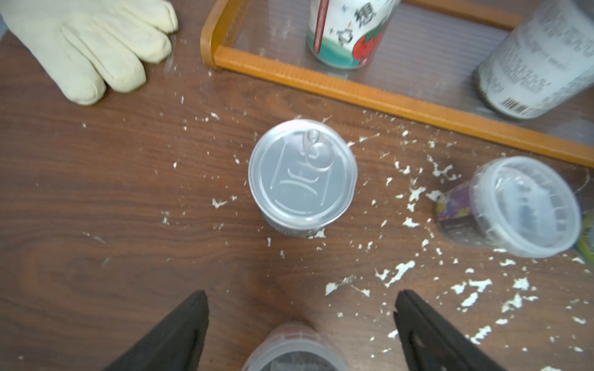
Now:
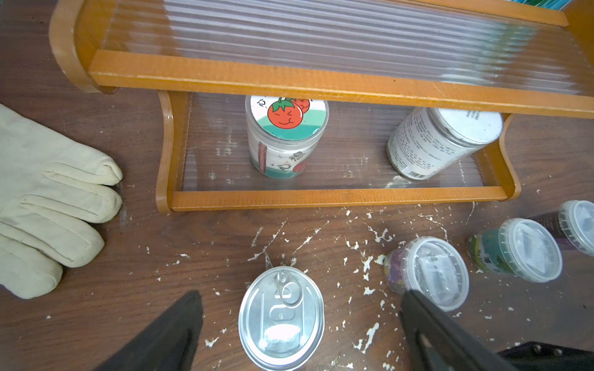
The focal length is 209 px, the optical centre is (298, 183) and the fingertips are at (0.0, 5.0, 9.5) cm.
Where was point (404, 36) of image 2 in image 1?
out of view
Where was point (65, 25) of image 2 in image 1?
out of view
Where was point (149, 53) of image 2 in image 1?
out of view
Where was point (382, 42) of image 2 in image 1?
out of view
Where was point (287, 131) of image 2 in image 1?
out of view
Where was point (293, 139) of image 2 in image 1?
out of view
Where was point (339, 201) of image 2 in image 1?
[400, 106]
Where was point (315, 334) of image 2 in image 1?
[336, 206]
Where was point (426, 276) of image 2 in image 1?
[509, 206]
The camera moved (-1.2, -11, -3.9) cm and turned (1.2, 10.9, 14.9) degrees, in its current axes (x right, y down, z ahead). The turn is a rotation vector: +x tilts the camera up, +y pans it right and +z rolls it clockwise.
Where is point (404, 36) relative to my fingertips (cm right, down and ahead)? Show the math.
Same point in image 1: out of view, so can't triangulate
Estimated depth ≈ 19.3 cm
Right of the camera ≈ 9.8 cm
Down from the camera ≈ -12.7 cm
From the fingertips = (right, down, depth) - fingertips = (9.8, -12.7, 19.3) - (0.0, 5.0, 9.5) = (9.8, -17.7, 9.8) cm
Would the fingertips close on that exact spot? no
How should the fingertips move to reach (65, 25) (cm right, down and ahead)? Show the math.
Same point in image 1: out of view, so can't triangulate
Estimated depth ≈ 11.1 cm
Right of the camera ≈ -12.5 cm
Down from the camera ≈ -7.9 cm
From the fingertips = (right, down, depth) - fingertips = (-12.5, -7.9, 11.1) - (0.0, 5.0, 9.5) = (-12.5, -12.9, 1.6) cm
Would the fingertips close on that exact spot? no
